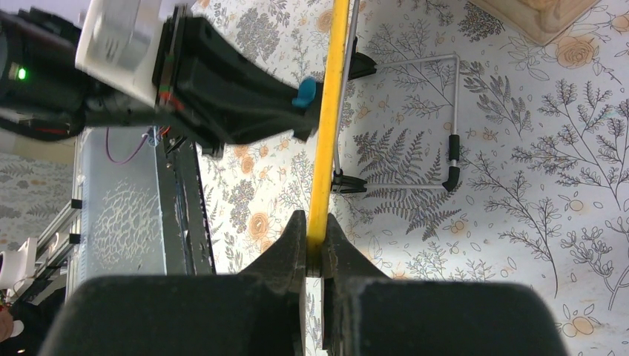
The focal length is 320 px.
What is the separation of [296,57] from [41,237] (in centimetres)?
101.6

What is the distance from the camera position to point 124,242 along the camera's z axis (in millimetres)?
702

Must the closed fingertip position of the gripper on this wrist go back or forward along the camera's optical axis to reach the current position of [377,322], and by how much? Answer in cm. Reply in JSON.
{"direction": "back", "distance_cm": 11.8}

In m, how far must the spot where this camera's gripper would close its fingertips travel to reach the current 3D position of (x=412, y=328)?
0.119

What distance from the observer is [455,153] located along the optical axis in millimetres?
326

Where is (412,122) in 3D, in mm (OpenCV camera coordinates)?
(108, -67, 365)

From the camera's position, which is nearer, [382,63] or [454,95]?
[454,95]

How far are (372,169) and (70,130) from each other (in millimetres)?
291

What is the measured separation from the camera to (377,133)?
38.9cm

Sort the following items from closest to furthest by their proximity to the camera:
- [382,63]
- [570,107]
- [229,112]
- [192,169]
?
[229,112], [570,107], [382,63], [192,169]

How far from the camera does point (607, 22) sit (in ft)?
0.911

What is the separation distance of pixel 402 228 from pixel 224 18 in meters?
0.573

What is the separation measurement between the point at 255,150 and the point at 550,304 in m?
0.413

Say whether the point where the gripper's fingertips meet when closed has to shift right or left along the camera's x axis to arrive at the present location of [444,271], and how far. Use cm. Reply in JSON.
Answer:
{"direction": "right", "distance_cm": 12.5}

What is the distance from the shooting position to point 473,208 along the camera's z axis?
0.309 metres

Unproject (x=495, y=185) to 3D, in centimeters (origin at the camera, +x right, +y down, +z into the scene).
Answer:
(16.8, 0.3, 30.2)

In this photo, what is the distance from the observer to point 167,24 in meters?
0.215

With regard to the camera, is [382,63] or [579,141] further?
[382,63]

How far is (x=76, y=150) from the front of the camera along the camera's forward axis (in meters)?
1.034

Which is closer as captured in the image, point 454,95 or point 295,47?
point 454,95

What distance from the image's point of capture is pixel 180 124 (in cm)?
23.8

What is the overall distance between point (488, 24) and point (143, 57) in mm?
335

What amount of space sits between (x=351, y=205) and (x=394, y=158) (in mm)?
76

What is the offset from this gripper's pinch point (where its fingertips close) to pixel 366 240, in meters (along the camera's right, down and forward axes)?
(0.057, 0.050, 0.217)

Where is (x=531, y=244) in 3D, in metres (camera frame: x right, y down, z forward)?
(0.185, 0.054, 0.275)

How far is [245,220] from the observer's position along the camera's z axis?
1.617ft

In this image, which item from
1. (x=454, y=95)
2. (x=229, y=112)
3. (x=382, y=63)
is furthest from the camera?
(x=382, y=63)
